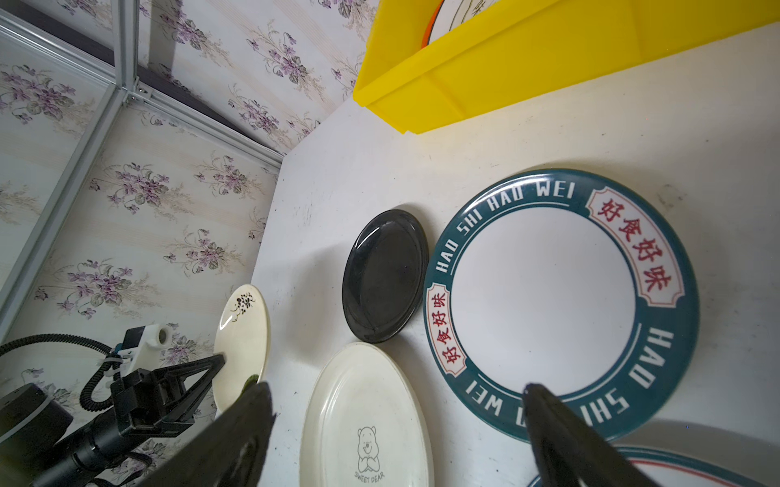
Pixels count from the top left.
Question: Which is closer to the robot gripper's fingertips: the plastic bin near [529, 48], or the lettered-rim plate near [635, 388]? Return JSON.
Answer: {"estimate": "lettered-rim plate"}

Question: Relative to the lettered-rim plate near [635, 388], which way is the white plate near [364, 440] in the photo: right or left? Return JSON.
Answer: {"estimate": "left"}

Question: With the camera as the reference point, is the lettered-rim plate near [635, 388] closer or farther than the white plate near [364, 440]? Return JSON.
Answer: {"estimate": "closer"}

